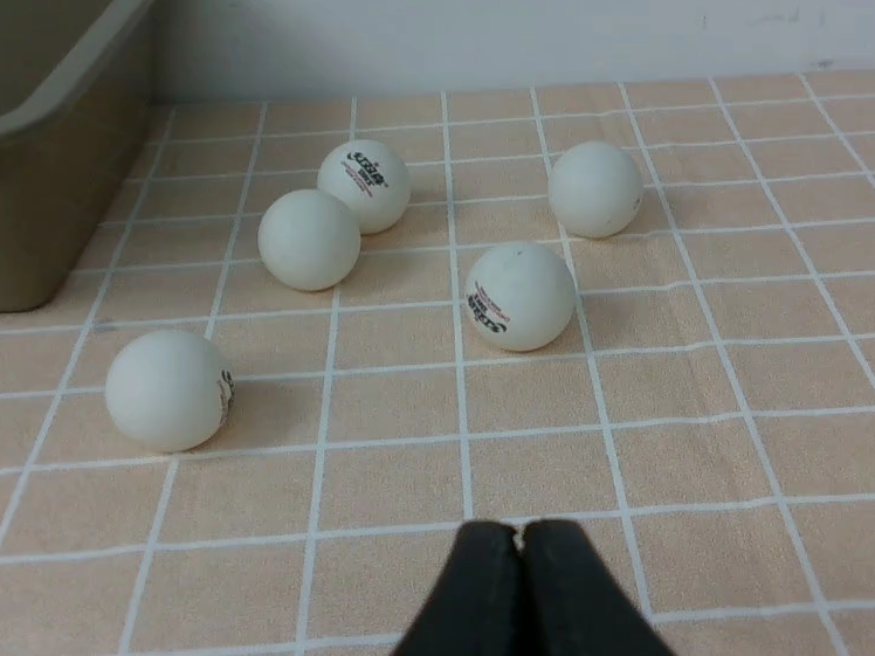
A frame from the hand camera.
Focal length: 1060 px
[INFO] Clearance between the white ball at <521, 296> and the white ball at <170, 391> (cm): 8.4
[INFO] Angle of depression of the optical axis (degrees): 37
